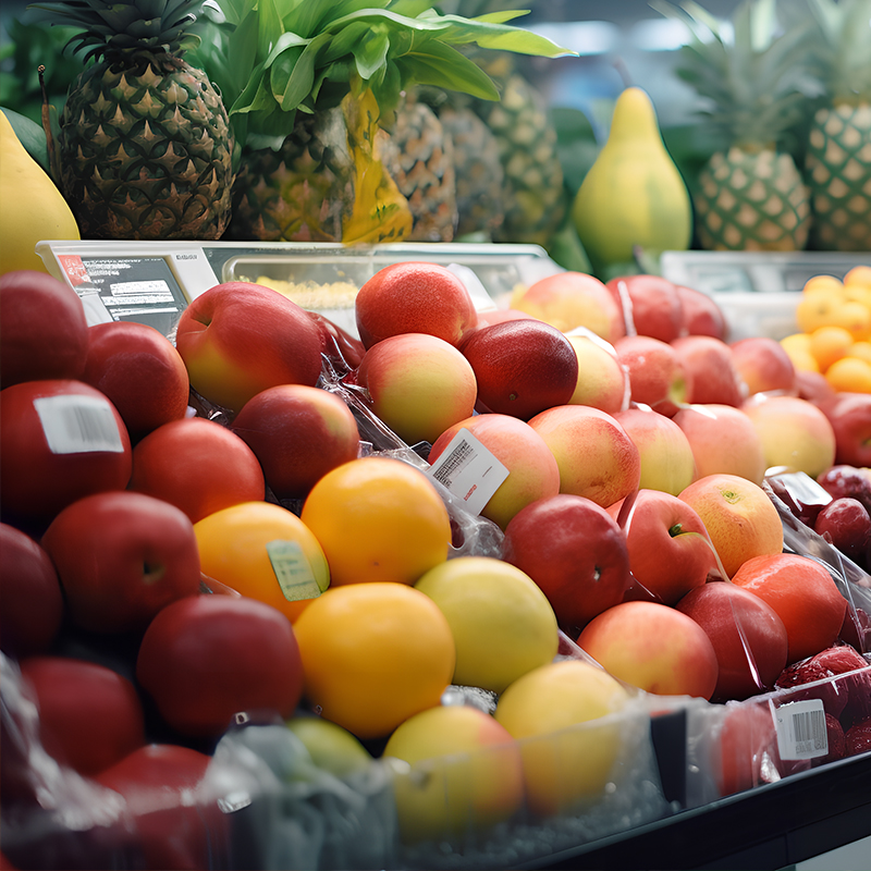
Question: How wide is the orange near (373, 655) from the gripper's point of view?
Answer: The orange near (373, 655): about 7.0 cm.

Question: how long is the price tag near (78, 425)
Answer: Roughly 4.1 cm.

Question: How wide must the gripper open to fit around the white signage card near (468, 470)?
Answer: Somewhere near 3.3 cm.

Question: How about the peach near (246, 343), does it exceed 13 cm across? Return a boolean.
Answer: False

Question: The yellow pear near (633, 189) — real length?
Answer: It's about 18.2 cm long.

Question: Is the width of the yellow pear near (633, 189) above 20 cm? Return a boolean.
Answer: False

